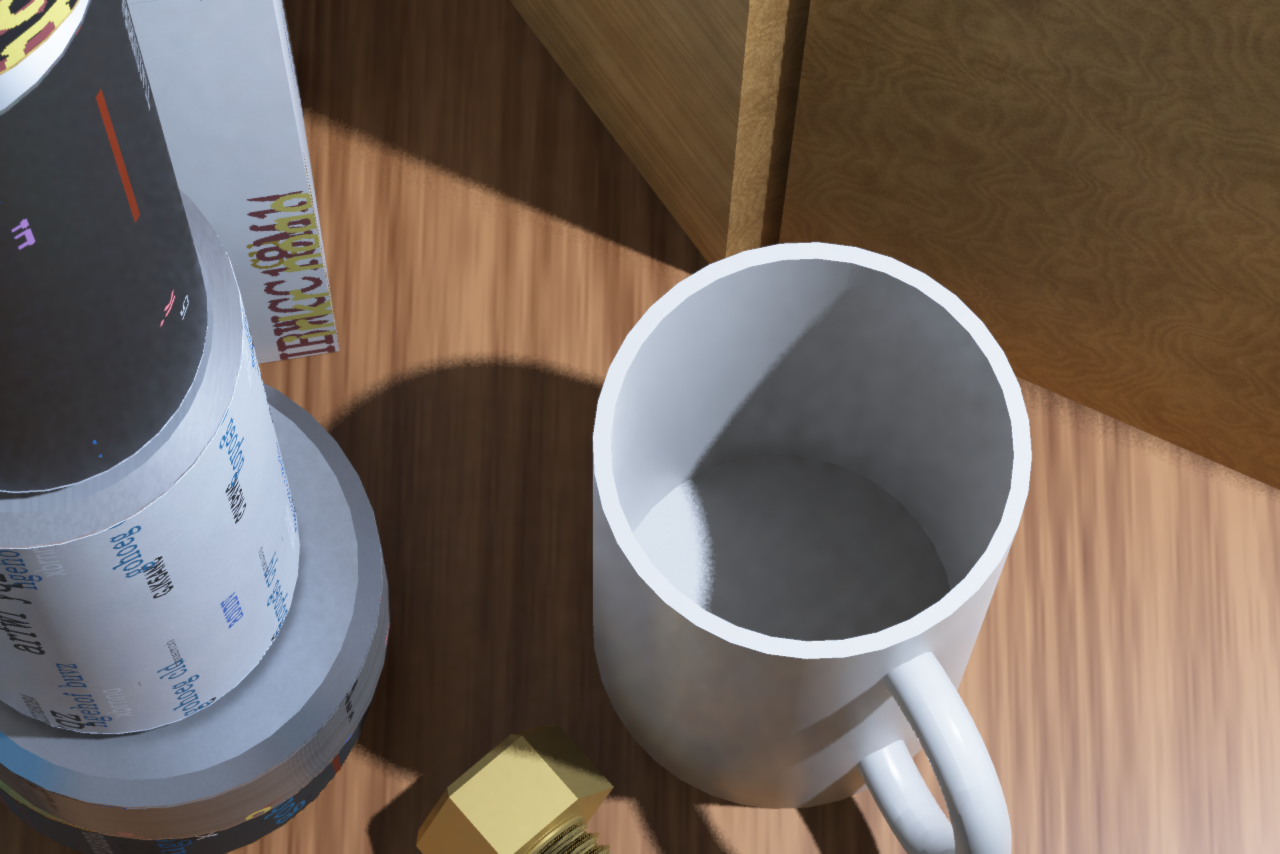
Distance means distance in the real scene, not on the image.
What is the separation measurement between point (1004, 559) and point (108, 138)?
0.759ft

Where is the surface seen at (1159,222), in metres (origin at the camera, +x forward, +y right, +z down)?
(0.656, 0.092, -0.036)

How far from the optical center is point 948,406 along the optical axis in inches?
26.52

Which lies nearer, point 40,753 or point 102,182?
point 102,182

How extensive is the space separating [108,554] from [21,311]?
90 mm

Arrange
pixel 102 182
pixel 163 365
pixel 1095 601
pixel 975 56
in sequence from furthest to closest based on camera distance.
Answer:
1. pixel 1095 601
2. pixel 975 56
3. pixel 163 365
4. pixel 102 182

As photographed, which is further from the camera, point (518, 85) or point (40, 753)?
point (518, 85)

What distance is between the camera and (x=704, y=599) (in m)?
0.734

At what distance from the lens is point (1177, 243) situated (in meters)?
0.661

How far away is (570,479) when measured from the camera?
745 millimetres

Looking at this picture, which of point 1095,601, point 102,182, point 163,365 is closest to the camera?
point 102,182

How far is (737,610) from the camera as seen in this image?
28.85 inches

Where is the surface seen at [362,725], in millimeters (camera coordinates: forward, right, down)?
(722, -54, 58)

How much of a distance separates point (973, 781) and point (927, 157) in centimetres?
11.9

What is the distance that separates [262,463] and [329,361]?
16.1 centimetres

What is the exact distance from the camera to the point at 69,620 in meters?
0.582

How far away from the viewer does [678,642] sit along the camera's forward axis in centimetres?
63.7

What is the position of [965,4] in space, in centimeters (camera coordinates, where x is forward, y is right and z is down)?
(61.3, 5.4, -7.0)

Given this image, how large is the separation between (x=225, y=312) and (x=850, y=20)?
5.51 inches

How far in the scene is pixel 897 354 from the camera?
2.205 feet

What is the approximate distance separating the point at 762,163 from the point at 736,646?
0.124m

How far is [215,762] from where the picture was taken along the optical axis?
0.654 metres
